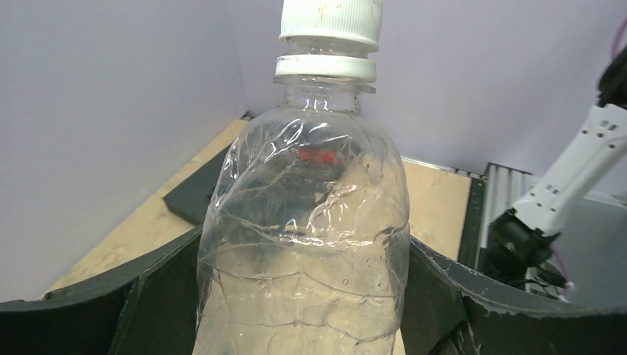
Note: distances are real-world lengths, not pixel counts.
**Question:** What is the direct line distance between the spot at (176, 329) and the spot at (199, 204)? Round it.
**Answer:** 62cm.

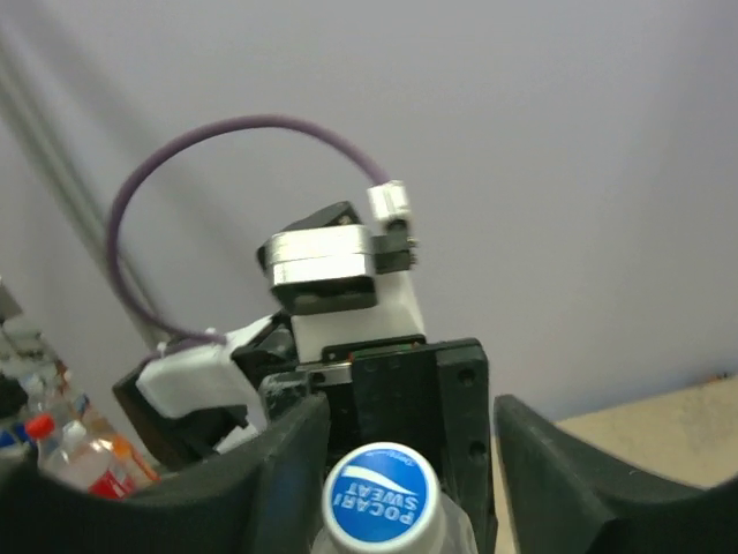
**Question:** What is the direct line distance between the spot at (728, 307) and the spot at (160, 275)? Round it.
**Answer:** 86cm.

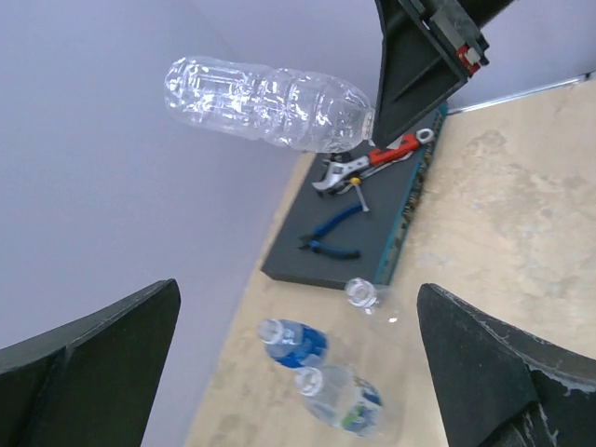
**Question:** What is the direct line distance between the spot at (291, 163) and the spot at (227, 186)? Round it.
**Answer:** 23cm.

